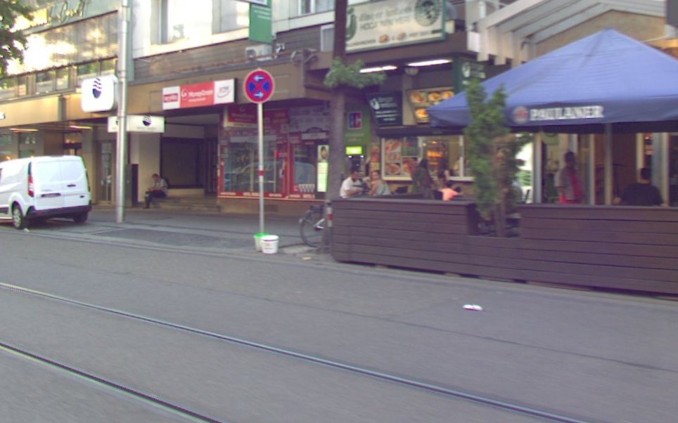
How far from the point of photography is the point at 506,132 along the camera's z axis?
902 centimetres

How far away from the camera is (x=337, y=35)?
47.7ft

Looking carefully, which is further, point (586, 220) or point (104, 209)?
point (104, 209)

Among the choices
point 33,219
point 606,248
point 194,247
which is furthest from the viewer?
point 33,219

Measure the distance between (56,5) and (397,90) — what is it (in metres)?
17.1

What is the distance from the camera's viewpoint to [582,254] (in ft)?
28.6

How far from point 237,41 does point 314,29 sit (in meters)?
3.15

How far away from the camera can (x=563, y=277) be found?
8.59m

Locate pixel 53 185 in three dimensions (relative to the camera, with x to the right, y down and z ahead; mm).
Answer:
(-7392, -694, 18524)

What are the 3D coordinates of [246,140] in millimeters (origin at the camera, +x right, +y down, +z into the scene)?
(-2704, -2039, 20529)

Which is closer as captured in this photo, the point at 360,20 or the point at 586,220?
the point at 586,220

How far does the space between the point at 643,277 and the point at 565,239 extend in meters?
0.98

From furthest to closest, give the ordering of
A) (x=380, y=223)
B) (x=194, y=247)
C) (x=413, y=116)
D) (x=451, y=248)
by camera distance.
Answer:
(x=413, y=116)
(x=194, y=247)
(x=380, y=223)
(x=451, y=248)

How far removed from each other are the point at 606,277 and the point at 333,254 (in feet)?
15.5

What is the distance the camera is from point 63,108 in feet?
74.5

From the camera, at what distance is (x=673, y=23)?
40.3 ft

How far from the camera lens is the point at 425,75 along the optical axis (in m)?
16.0

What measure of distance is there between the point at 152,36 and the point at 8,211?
26.0 feet

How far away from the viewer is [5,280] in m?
10.1

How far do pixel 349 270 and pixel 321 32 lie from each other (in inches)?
368

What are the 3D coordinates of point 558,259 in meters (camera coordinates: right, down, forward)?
(2.72, 0.57, 8.64)

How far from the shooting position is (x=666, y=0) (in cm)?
1049

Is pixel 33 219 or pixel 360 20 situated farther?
pixel 33 219
